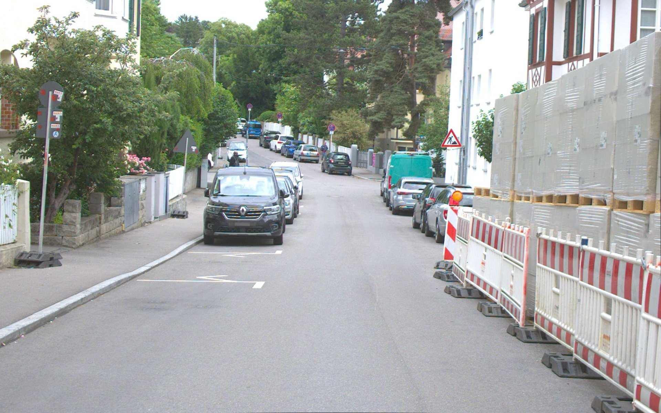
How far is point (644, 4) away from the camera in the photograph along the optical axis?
29644mm

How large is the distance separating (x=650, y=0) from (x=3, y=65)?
1594 cm

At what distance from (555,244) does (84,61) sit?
1289cm

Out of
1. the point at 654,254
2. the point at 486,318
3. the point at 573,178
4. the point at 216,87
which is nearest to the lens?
the point at 654,254

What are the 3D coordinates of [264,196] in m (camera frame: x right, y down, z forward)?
(-1.46, -0.14, 27.04)

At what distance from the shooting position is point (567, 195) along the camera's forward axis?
12.2 metres

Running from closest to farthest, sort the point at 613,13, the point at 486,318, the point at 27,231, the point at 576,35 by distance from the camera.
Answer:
the point at 486,318
the point at 27,231
the point at 613,13
the point at 576,35

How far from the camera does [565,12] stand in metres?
34.0

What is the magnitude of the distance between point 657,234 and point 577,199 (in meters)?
3.08

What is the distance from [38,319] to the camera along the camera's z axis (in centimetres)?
1190

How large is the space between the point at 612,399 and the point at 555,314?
2.47 meters

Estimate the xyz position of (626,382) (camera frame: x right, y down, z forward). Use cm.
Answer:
(206, 123, 814)

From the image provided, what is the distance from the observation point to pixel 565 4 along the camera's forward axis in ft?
111

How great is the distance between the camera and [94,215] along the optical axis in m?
24.3

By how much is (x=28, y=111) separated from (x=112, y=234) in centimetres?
396

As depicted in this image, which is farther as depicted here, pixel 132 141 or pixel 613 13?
pixel 613 13

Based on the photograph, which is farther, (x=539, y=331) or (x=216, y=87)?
(x=216, y=87)

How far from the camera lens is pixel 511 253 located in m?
14.2

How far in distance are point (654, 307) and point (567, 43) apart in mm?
27521

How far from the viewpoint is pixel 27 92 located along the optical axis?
71.1 ft

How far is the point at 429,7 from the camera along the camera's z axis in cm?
7987

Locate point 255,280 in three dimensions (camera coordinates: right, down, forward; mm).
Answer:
(-1109, 1186, 17952)

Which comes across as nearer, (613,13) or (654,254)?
(654,254)
